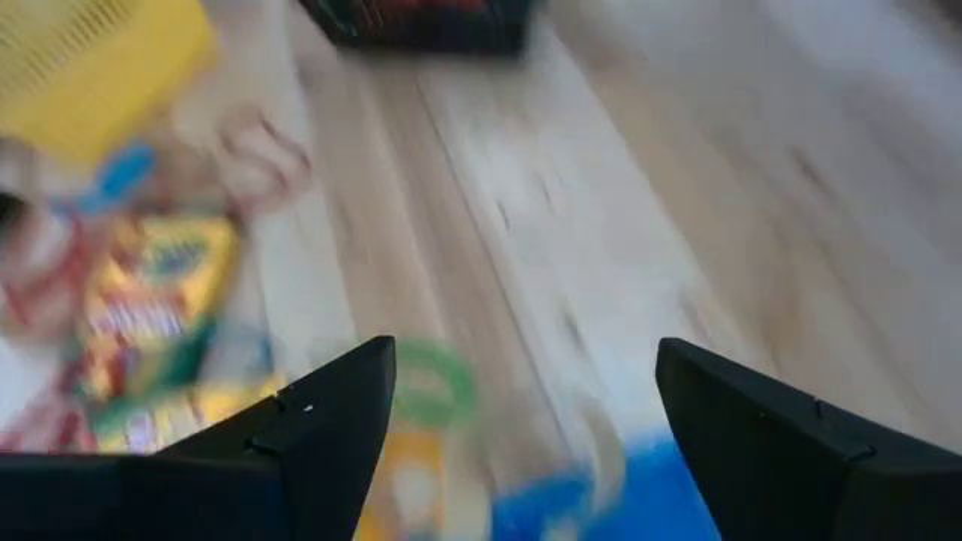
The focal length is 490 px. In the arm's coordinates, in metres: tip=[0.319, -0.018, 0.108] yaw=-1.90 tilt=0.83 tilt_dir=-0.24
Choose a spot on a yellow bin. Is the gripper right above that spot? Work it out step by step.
Yellow bin: at (101, 57)
Where the gripper would land: (532, 440)
Error right in the image ≈ -0.251 m
Error up in the image ≈ 0.219 m
Image right, in the arm's axes = (cos(yaw), sin(yaw)) = (cos(-1.90), sin(-1.90)) = (-0.323, -0.946)
Image up, in the arm's axes = (-sin(yaw), cos(yaw)) = (0.946, -0.323)
Move = error right × image right + error up × image up = -0.251 × (-0.323, -0.946) + 0.219 × (0.946, -0.323) = (0.288, 0.167) m
Target = tip + move = (0.319, -0.018) + (0.288, 0.167) = (0.607, 0.149) m
Length of the move = √(0.288² + 0.167²) = 0.333 m
Lined up (within 0.02 m)? 0.333 ≥ 0.02, so no
